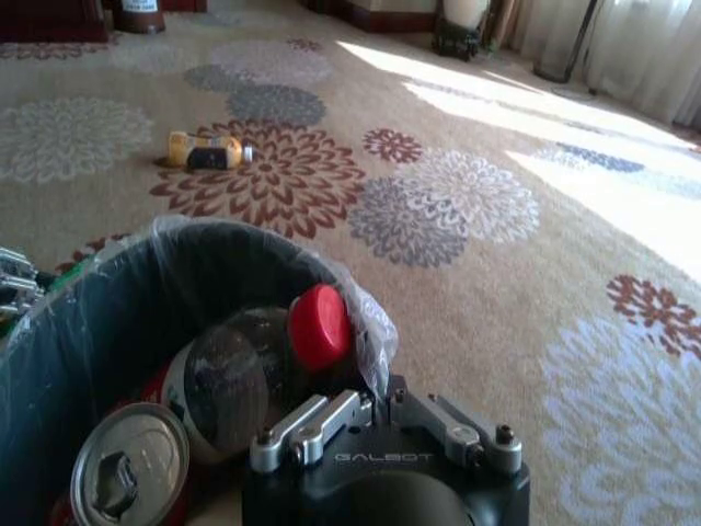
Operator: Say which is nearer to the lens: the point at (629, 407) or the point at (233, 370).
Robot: The point at (233, 370) is closer to the camera.
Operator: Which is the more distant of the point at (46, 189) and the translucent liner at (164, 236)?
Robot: The point at (46, 189) is further.
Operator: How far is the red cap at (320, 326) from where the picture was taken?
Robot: The depth is 16.2 cm.
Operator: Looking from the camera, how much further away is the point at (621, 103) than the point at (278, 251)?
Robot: The point at (621, 103) is 173.3 cm farther back.
